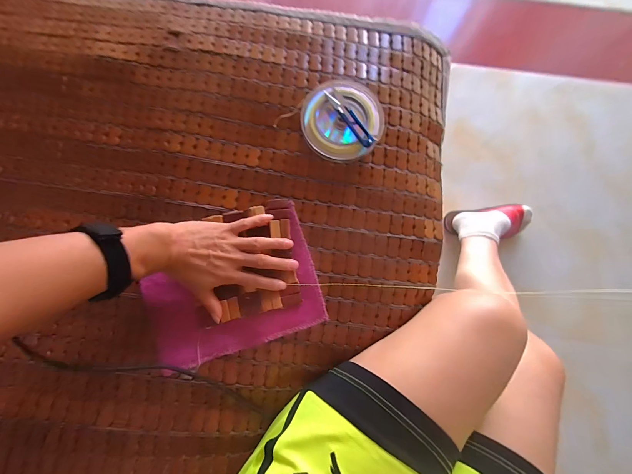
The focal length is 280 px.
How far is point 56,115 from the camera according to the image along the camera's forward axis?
40.5 centimetres

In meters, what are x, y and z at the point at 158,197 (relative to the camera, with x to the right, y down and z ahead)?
(-0.216, -0.054, 0.389)

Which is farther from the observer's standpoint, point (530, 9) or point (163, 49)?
point (530, 9)

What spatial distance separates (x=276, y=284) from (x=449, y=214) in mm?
593

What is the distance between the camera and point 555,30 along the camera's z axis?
1.63m

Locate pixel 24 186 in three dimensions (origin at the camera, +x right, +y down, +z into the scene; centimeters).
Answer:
(-39.9, -6.9, 38.6)

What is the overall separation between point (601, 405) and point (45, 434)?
117.7 cm

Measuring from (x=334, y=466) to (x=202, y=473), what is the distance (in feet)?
0.66

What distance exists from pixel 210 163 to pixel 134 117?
134mm

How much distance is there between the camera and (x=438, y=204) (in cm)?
43.4

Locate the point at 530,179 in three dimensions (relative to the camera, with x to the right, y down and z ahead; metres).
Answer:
(0.614, -0.163, 0.808)

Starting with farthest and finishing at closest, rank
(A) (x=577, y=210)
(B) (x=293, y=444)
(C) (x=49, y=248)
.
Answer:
(A) (x=577, y=210) → (B) (x=293, y=444) → (C) (x=49, y=248)

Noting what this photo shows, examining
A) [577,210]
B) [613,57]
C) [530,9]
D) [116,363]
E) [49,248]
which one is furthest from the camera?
[530,9]

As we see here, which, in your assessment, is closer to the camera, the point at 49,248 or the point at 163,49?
the point at 49,248

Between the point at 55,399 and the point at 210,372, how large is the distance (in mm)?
189

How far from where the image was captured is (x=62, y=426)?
0.35 meters

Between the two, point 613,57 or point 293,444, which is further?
point 613,57

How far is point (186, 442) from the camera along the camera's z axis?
0.36m

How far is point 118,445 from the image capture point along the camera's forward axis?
1.144 feet

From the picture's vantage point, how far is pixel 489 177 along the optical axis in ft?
2.66

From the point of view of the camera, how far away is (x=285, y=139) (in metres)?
0.41

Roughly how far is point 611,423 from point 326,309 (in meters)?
0.91

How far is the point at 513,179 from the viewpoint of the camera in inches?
31.68
